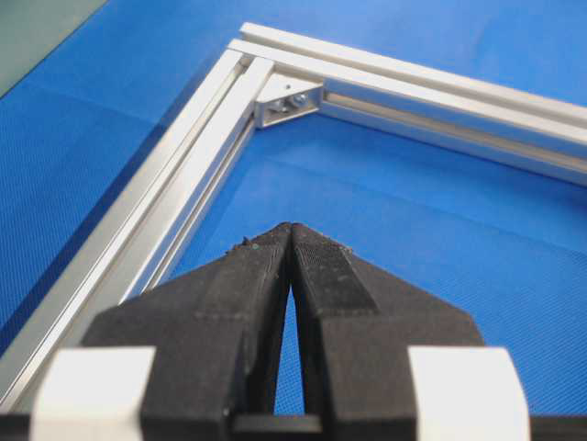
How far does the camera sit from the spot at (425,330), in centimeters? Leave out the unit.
7.3
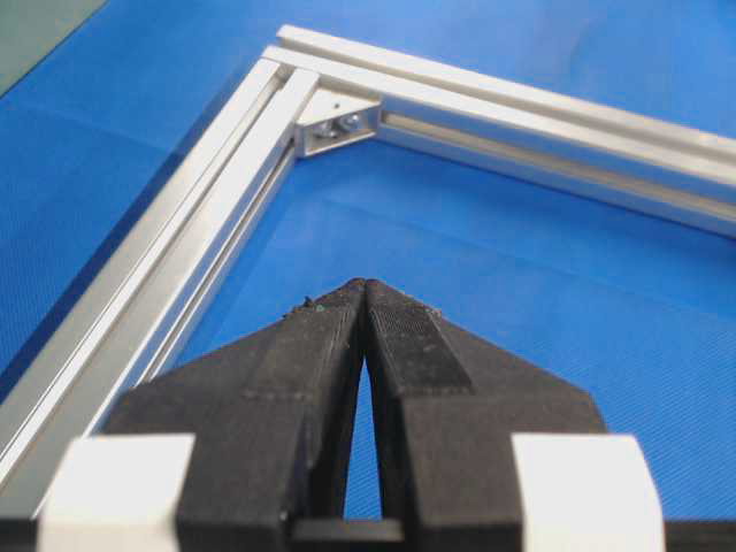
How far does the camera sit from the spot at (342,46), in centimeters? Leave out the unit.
32.9
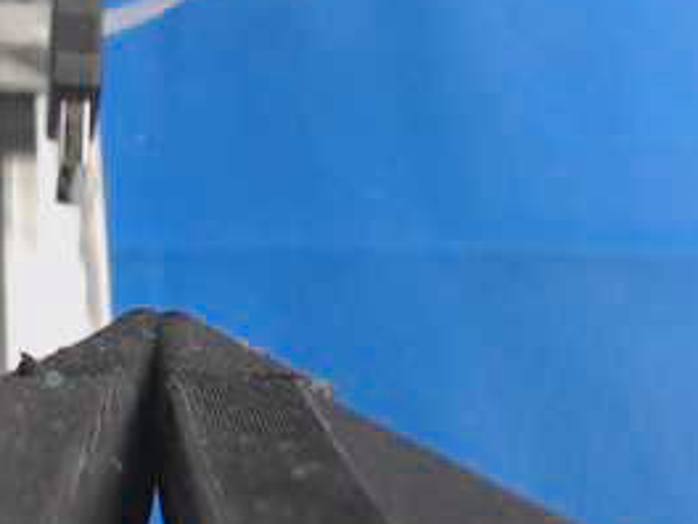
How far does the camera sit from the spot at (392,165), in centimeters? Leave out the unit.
32.4
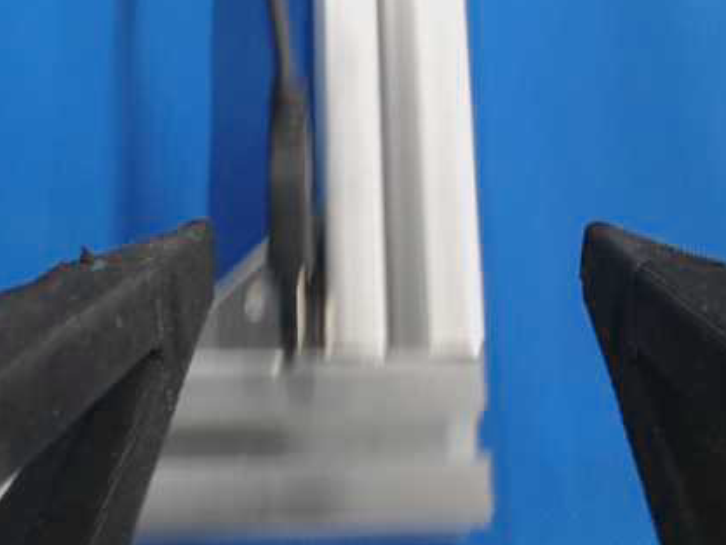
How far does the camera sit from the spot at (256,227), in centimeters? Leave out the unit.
24.3
